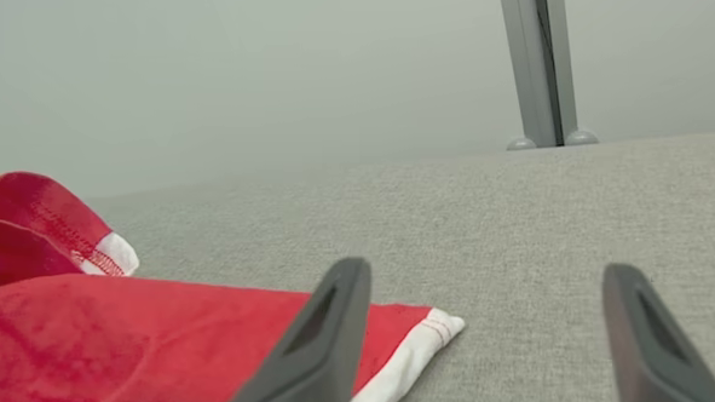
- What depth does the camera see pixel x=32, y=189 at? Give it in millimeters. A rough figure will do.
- About 289 mm
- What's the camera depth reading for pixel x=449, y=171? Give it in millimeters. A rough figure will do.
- About 406 mm
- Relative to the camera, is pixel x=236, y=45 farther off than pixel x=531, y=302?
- Yep
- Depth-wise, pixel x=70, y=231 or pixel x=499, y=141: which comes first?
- Pixel x=70, y=231
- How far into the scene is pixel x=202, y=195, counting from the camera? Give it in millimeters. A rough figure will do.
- About 492 mm
